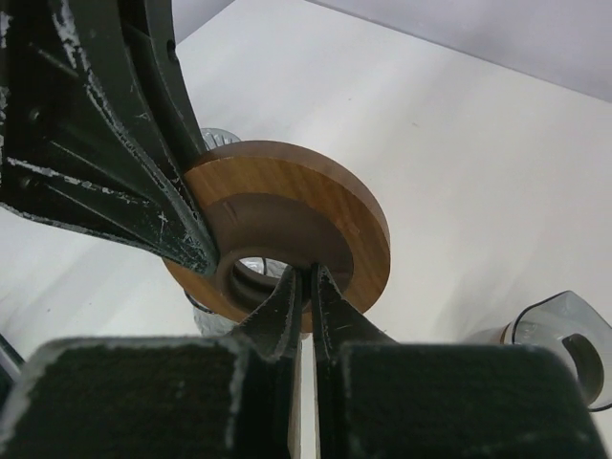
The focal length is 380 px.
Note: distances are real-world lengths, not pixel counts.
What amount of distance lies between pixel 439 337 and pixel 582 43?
1.459ft

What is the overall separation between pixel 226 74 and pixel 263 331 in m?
0.605

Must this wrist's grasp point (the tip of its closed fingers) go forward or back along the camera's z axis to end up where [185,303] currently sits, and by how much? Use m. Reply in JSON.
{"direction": "forward", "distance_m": 0.269}

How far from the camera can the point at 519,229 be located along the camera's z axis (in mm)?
425

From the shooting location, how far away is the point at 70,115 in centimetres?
11.9

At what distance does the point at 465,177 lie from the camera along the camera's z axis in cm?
46.7

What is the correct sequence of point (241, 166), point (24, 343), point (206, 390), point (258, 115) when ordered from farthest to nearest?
point (258, 115) > point (24, 343) > point (241, 166) > point (206, 390)

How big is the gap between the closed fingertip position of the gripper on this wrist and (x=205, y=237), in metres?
0.039

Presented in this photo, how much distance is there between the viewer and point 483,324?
37.6 cm

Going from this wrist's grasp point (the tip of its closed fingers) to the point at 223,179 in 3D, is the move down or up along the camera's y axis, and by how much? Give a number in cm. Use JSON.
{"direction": "up", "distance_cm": 3.3}

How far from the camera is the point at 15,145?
119mm

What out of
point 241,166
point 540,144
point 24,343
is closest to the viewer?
point 241,166

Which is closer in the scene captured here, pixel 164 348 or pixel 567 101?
pixel 164 348

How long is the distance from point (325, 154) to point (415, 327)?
25.2cm

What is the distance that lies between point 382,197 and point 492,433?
445 millimetres

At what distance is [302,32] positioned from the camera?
0.651 m

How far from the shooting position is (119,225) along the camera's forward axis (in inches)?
5.68

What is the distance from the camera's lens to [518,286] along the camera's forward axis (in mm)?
391

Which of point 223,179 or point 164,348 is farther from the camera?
point 223,179

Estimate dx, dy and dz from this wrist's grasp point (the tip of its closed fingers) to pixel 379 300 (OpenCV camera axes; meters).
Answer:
(0.080, 0.063, 0.249)

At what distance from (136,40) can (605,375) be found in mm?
321

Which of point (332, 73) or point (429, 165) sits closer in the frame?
point (429, 165)

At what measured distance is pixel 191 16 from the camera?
694 mm

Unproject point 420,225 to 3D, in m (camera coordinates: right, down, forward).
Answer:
(0.136, 0.000, 0.440)

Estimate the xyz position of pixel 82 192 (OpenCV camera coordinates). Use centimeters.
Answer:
(-8.1, -1.2, 13.6)

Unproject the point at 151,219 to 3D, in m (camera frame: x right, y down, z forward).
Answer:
(-0.057, -0.002, 0.141)

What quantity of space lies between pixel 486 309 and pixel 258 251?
321mm
